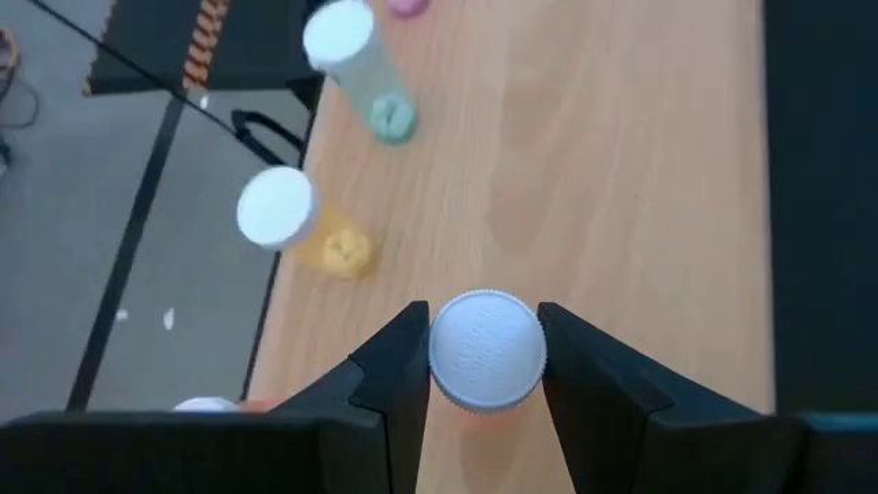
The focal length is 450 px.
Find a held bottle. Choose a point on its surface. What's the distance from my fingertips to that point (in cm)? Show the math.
Where the fingertips would meet: pixel (483, 329), depth ≈ 11.0 cm
Held bottle: pixel (489, 351), depth ≈ 9.6 cm
Forward = object depth - fingertip depth = 9.6 - 11.0 = -1.4 cm
Right of the fingertips ≈ 0.0 cm
Down from the fingertips ≈ 0.3 cm
Distance = √(forward² + right² + down²) = √((-1.4)² + 0.0² + 0.3²) = 1.4 cm
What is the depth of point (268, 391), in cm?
18.2
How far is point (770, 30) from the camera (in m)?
0.181
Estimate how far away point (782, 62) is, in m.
0.176
